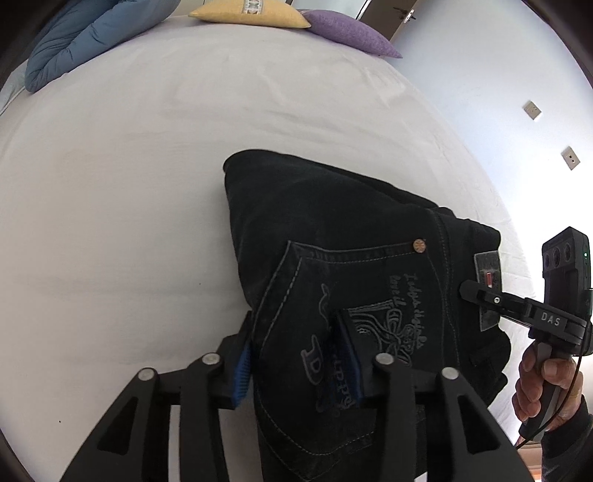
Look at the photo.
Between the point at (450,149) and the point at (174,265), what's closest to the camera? the point at (174,265)
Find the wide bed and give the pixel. (148,184)
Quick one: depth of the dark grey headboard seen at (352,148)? No dark grey headboard in view, so I can't say.
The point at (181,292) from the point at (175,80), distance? 30 centimetres
